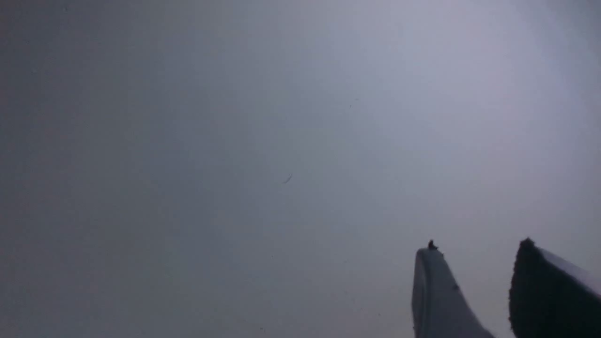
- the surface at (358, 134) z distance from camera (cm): 47.7
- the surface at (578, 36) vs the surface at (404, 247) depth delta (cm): 13.0
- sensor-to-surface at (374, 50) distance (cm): 50.6
